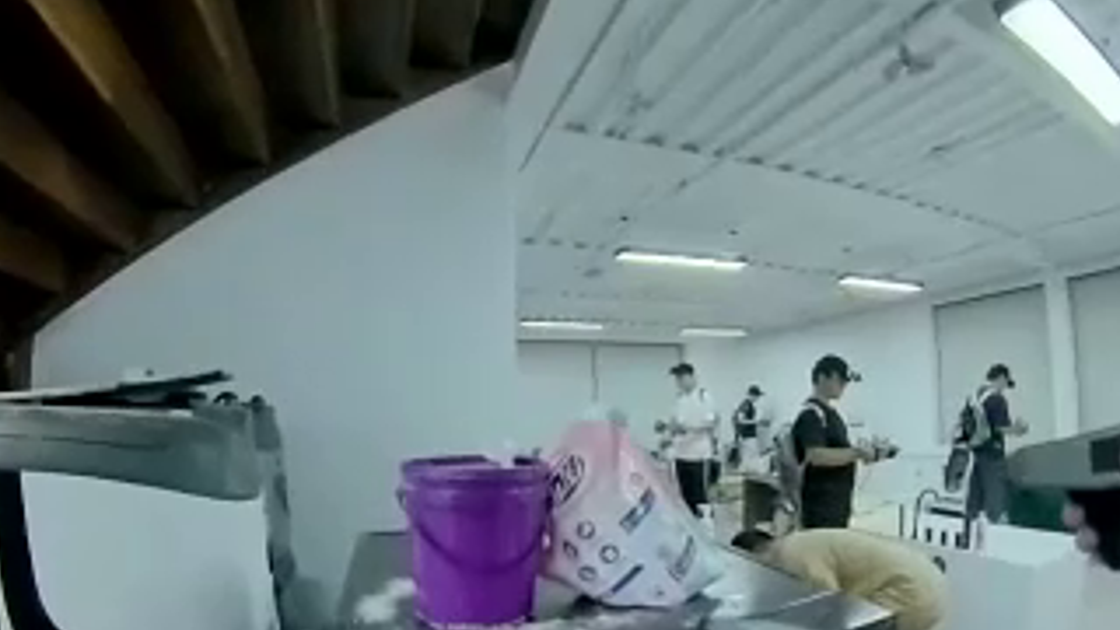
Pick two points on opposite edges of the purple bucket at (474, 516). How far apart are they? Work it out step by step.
Actual size ≈ 14.0 cm
Edge pixels: (411, 540), (544, 540)
Size in pixels = 544 − 411 = 133 px
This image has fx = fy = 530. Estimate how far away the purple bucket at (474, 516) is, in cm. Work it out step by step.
Distance from the camera = focal length × actual size / size in pixels = 530 × 14.0 / 133 = 55.8 cm
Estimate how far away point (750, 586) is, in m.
0.607
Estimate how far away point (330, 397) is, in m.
1.789
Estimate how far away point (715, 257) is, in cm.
432.5
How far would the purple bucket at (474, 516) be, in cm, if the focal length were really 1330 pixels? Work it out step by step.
Distance from the camera = focal length × actual size / size in pixels = 1330 × 14.0 / 133 = 140.0 cm
